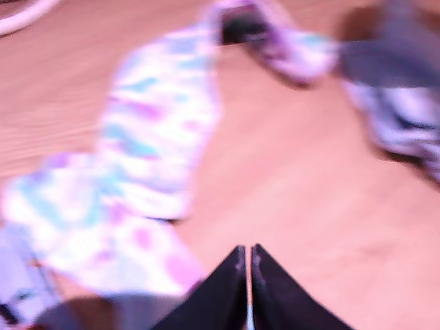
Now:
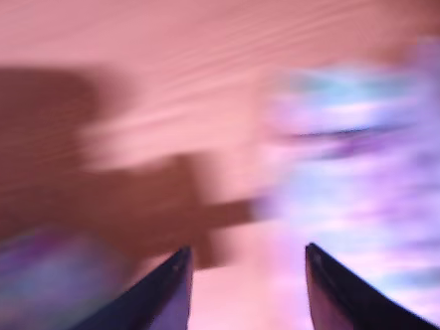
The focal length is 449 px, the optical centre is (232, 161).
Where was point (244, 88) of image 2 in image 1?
[212, 70]
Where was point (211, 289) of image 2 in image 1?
[202, 202]
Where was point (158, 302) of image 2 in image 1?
on the gripper
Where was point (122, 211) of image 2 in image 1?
hidden
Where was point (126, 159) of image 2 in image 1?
hidden
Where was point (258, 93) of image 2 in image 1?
[223, 72]
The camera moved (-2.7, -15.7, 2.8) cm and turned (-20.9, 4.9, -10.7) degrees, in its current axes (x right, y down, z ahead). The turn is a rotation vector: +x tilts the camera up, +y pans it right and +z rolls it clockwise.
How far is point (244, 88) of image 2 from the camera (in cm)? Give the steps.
In image 1: (212, 70)
Lens distortion: small
Without the rotation = (212, 70) rotated by (20.9, -4.9, 10.7) degrees = (204, -131)
Shift in y = -131 - 88 = -219 px
Pixels from centre = -131 - 161 = -292 px
Depth = (focal length * move down - pixels from centre * move ahead) / shift = (449 * (-15.7) - (-292) * 2.8) / (-219) = (-7049.3 - (-817.6)) / (-219) = -6231.7 / (-219) = 28.5 cm
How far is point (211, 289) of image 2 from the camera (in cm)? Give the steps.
In image 1: (202, 202)
Lens distortion: small
Without the rotation = (202, 202) rotated by (20.9, -4.9, 10.7) degrees = (170, 25)
Shift in y = 25 - 289 = -264 px
Pixels from centre = 25 - 161 = -136 px
Depth = (focal length * move down - pixels from centre * move ahead) / shift = (449 * (-15.7) - (-136) * 2.8) / (-264) = (-7049.3 - (-380.8)) / (-264) = -6668.5 / (-264) = 25.3 cm
